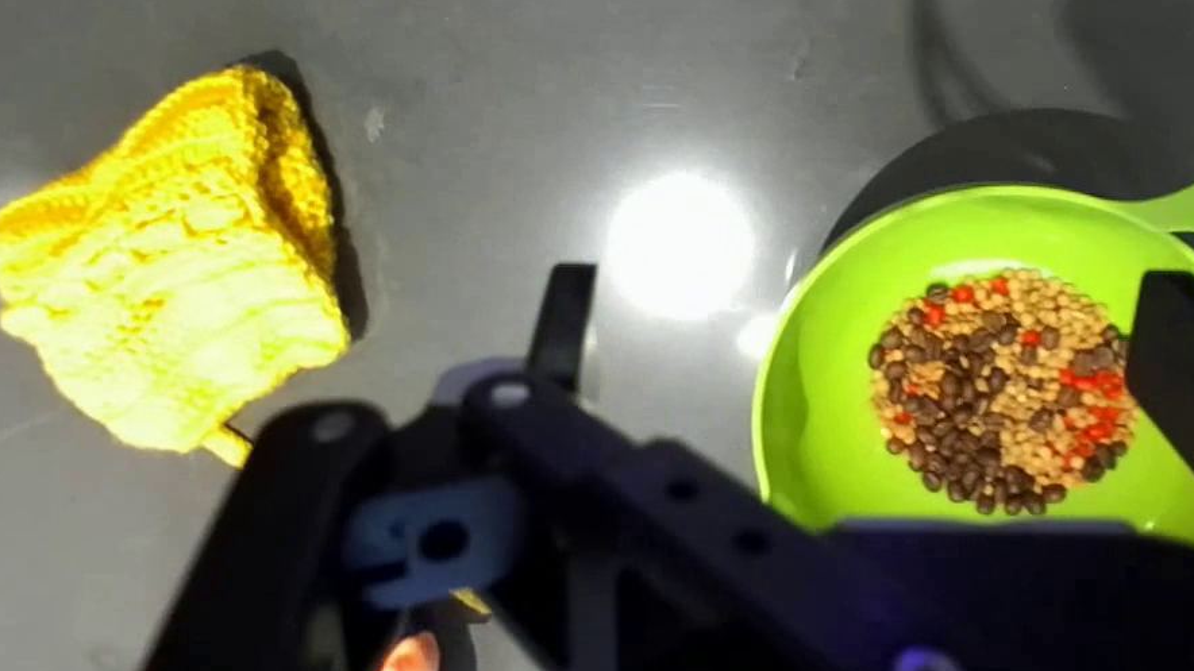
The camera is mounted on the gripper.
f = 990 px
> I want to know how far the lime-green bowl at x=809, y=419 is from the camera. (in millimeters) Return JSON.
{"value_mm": 429}
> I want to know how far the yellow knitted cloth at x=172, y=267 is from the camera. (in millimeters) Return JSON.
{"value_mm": 464}
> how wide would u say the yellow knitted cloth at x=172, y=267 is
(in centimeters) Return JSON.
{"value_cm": 16.7}
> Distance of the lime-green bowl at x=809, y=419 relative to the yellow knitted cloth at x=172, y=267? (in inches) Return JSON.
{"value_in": 11.9}
